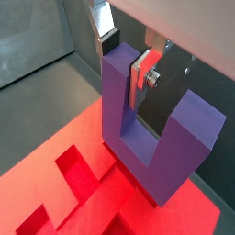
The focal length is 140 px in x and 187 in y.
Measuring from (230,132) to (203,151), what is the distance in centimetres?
18.0

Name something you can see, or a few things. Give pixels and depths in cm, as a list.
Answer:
- red board (55, 197): 18.6 cm

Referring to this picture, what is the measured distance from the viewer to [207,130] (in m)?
0.10

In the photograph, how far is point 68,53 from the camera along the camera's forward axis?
17.36 inches

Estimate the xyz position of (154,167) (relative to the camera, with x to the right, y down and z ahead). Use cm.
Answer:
(3.9, 3.7, 14.1)

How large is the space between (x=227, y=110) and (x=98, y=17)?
221 millimetres

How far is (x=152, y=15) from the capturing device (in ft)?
0.23

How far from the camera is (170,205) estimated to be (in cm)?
19.0

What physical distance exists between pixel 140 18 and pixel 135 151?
10.8cm

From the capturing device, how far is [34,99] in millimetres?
343

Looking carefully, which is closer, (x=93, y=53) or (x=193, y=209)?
(x=193, y=209)

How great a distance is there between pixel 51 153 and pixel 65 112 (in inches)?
4.86

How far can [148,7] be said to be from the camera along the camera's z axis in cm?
7.1

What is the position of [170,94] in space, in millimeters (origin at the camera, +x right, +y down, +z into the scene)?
(107, -33, 277)

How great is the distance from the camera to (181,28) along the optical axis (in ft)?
0.21

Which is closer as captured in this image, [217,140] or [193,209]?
[193,209]

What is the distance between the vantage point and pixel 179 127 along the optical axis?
100 mm

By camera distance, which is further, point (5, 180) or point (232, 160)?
point (232, 160)
